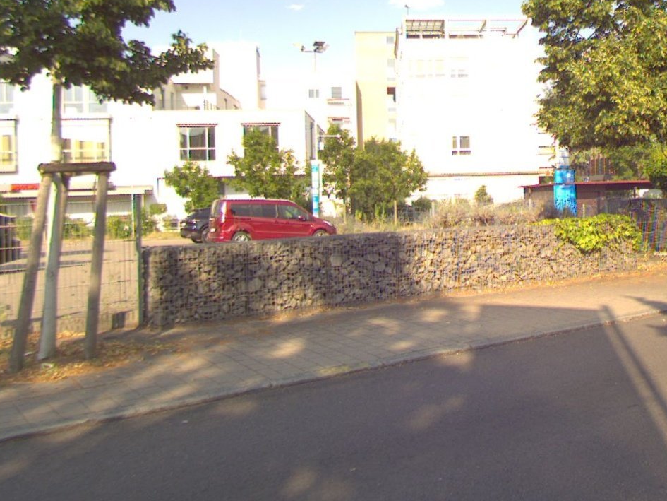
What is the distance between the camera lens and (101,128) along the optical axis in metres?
61.2

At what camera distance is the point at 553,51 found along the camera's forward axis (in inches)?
472

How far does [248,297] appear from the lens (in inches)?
319

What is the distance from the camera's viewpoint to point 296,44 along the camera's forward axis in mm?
30574

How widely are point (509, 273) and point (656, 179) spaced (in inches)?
668

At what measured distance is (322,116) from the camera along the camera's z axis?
79.4 m

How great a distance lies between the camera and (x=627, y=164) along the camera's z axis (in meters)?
59.0

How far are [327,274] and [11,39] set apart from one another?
13.5 ft

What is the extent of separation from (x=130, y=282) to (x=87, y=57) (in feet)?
8.92

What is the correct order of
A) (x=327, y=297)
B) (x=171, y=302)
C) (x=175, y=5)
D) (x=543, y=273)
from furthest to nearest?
(x=543, y=273) → (x=327, y=297) → (x=171, y=302) → (x=175, y=5)

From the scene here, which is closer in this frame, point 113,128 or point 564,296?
point 564,296

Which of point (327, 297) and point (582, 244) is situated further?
point (582, 244)

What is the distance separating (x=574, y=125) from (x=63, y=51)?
9861 millimetres

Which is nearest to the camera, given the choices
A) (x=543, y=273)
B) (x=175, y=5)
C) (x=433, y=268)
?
(x=175, y=5)

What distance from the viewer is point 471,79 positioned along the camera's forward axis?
6361 cm

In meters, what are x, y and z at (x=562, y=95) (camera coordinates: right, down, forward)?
(4.45, -2.89, 13.02)

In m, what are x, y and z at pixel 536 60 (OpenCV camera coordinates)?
(3.69, -3.34, 12.23)

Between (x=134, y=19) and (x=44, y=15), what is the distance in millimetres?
1170

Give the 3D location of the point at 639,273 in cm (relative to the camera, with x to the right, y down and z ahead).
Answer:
(499, 40, 1088)

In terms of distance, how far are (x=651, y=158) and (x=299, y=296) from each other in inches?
759

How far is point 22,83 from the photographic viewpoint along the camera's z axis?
6.76m

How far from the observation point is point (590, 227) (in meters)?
10.7

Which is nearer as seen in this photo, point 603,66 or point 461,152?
point 603,66
